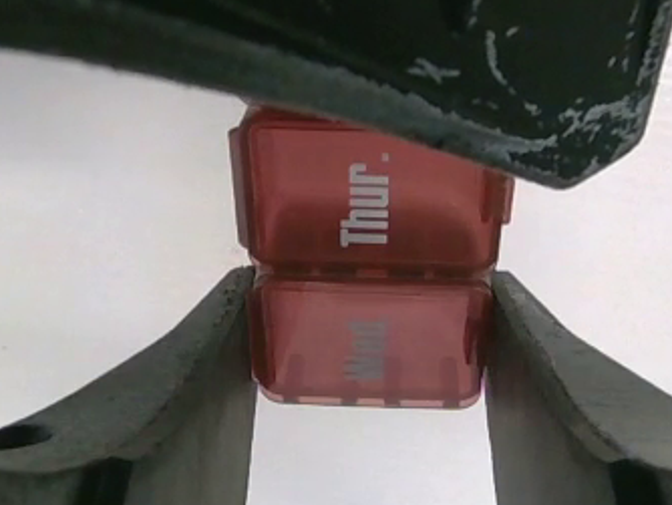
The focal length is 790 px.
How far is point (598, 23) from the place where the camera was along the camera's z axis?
69 mm

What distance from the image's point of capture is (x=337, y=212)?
0.386 feet

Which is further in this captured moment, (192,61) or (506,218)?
(506,218)

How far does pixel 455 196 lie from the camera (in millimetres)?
114

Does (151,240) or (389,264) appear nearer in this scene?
(389,264)

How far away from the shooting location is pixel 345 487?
7.5cm

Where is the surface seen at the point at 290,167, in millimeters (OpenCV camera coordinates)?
(-6, -12, 115)

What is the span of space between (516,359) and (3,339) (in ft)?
1.029

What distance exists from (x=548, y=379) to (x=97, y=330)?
0.293 metres

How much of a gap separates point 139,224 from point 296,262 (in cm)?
21.7

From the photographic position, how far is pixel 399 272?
0.404 feet

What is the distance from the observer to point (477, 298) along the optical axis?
12.3 cm

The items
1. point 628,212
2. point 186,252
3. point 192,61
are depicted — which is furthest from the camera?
point 186,252

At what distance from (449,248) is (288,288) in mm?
26

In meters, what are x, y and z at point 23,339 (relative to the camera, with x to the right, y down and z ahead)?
(-0.140, 0.038, 0.365)

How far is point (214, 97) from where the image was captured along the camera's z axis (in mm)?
299

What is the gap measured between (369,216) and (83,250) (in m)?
0.248

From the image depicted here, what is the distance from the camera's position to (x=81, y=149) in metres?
0.321

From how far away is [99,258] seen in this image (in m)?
0.339

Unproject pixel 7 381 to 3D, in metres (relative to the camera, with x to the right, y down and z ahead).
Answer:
(-0.151, 0.058, 0.376)

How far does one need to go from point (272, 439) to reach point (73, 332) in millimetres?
302

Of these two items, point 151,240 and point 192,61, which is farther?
point 151,240

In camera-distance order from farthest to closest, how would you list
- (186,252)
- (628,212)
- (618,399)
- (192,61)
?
1. (186,252)
2. (628,212)
3. (618,399)
4. (192,61)
